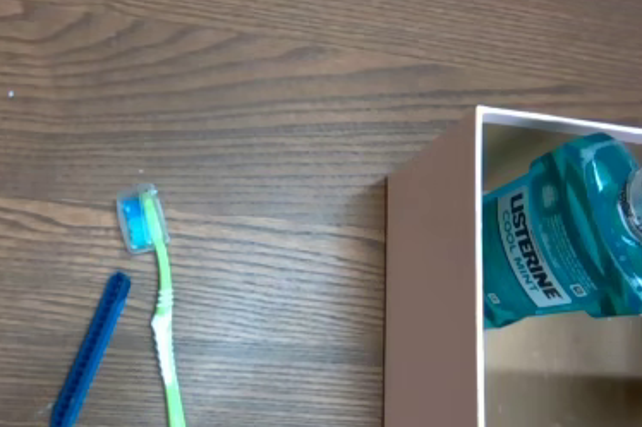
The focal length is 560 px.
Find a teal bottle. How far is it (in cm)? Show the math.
Location: (591, 223)
Edge pixels: (621, 142), (636, 313)
Apparent span = √((636 − 621)² + (313 − 142)²) = 172 px
Physical span ≈ 6.8 cm
Distance from the camera = focal length × physical span ÷ apparent span = 560 × 6.8 ÷ 172 = 22.1 cm
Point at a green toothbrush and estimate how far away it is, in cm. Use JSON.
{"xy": [138, 206], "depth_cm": 30.8}
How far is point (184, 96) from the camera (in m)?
0.34
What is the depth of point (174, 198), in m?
0.32
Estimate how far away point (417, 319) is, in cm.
28.7
